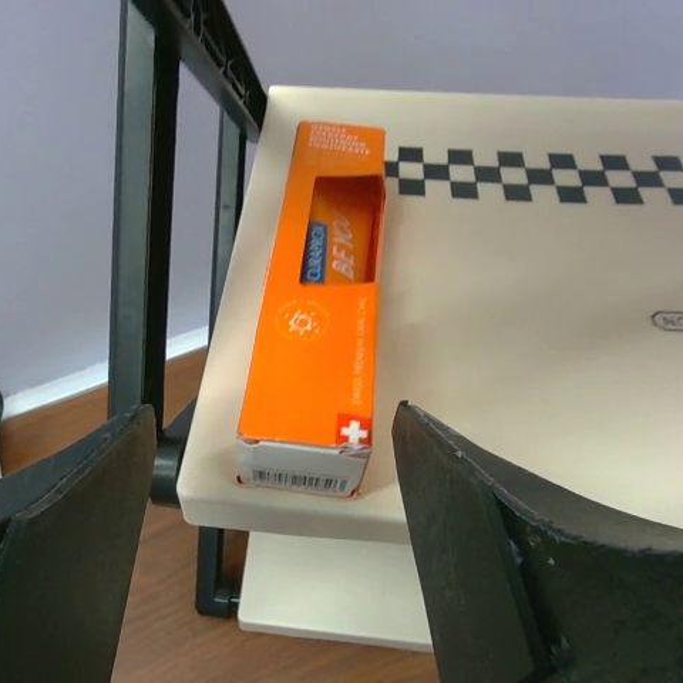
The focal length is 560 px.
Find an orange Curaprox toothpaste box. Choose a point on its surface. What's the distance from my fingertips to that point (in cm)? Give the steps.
Where the fingertips would meet: at (272, 417), depth: about 14.9 cm
Orange Curaprox toothpaste box: at (305, 427), depth: about 15.0 cm
Ahead = object depth - fingertip depth = 15.0 - 14.9 = 0.1 cm
Right of the fingertips: about 0.9 cm
Down from the fingertips: about 0.3 cm
Total distance = sqrt(ahead^2 + right^2 + down^2) = sqrt(0.1^2 + 0.9^2 + 0.3^2) = 1.0 cm
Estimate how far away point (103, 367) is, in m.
0.49
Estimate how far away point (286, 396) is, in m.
0.16
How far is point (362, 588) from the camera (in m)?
0.35
